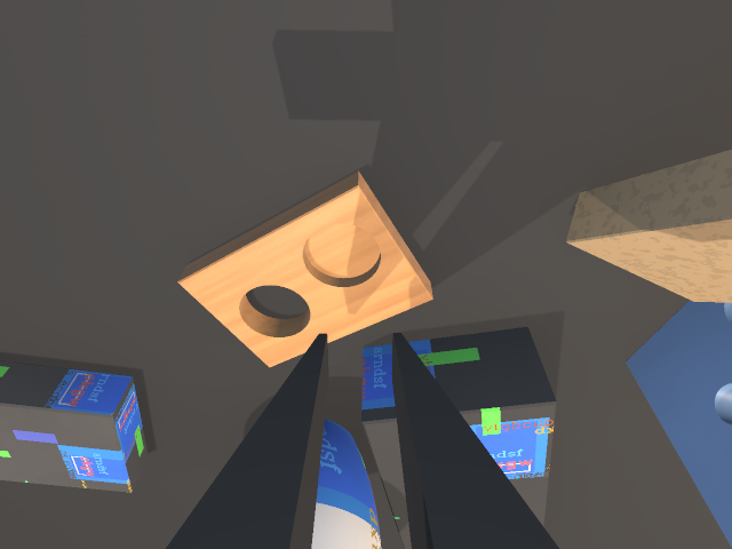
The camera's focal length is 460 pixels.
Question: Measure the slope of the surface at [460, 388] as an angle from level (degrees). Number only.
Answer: 90

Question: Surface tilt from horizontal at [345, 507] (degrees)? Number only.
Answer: 85

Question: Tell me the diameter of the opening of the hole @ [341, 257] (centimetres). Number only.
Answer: 2.6

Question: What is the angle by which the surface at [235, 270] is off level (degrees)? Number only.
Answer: 0

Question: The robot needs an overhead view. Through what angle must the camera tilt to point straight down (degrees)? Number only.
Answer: 38

